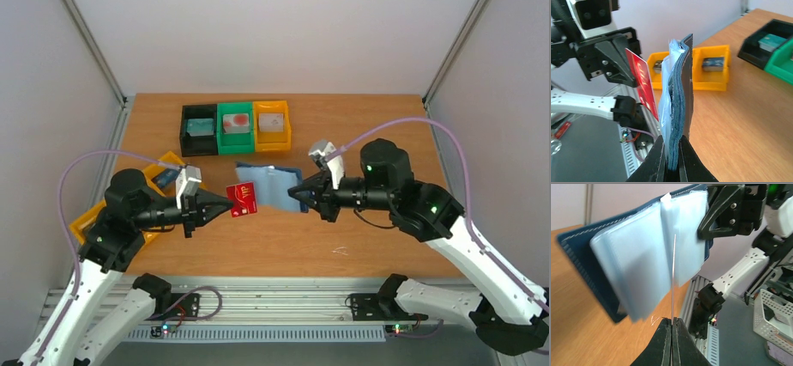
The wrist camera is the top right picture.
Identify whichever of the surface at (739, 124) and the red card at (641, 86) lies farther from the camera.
surface at (739, 124)
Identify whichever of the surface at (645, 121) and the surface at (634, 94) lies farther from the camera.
surface at (634, 94)
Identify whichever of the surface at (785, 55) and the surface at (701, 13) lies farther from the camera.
surface at (701, 13)
